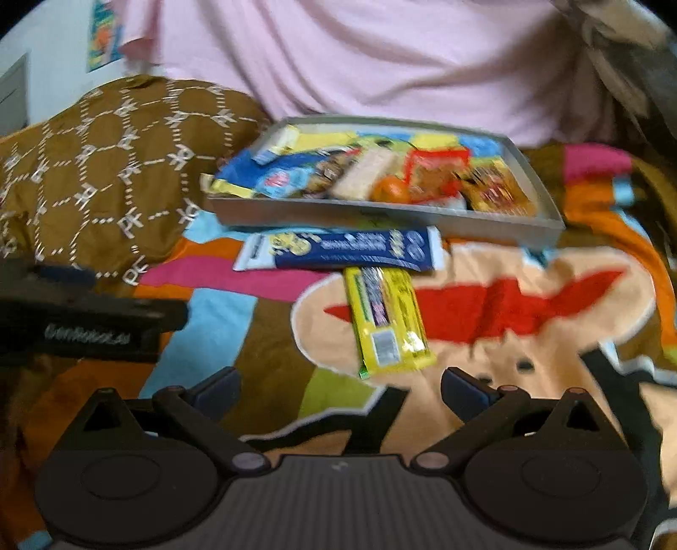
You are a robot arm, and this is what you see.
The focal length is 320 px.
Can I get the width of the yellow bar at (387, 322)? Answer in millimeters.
53 mm
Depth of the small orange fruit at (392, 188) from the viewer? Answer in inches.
10.6 in
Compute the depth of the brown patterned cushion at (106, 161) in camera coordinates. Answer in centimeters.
29.9 cm
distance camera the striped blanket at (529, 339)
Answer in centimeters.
21.4 cm
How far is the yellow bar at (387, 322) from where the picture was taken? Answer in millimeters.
234 mm
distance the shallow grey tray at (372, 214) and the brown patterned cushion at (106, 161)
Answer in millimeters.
353 mm
